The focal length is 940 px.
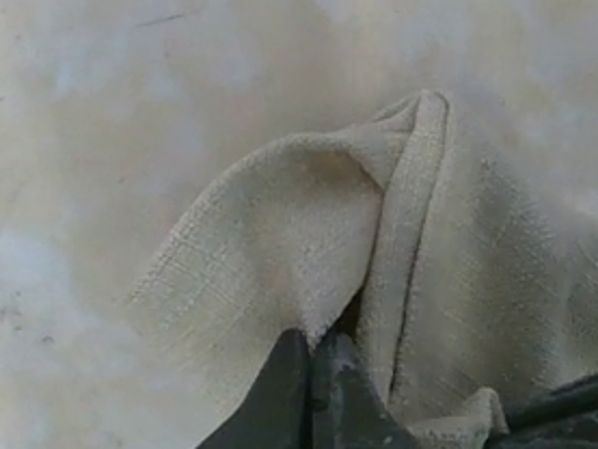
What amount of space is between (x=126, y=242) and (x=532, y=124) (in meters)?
0.09

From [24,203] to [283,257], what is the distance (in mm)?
66

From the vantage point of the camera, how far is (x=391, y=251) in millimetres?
155

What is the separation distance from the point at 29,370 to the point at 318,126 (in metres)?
0.08

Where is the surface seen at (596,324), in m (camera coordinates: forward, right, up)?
(0.174, 0.056, -0.019)

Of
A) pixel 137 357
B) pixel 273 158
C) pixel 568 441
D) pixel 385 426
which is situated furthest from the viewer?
pixel 137 357

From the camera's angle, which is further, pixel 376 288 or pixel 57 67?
pixel 57 67

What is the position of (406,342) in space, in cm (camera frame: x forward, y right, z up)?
(15.9, 1.8, -2.0)

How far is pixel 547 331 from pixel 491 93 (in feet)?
0.19

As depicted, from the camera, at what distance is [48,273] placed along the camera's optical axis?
19.0cm

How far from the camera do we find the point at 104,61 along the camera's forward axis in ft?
0.64

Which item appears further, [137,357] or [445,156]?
[137,357]

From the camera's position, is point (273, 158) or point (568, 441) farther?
point (273, 158)

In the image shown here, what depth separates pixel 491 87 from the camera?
200mm

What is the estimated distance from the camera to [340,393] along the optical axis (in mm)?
114

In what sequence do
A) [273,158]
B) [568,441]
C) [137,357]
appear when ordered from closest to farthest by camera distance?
[568,441] < [273,158] < [137,357]

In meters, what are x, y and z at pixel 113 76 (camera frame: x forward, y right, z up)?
(0.194, -0.038, 0.030)

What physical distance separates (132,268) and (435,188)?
6.7 centimetres

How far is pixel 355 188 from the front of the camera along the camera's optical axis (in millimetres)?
159

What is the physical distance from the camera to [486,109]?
199 millimetres

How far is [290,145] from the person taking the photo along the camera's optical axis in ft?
0.51

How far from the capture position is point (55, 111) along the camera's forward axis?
0.632ft

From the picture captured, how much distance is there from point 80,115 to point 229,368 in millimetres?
67
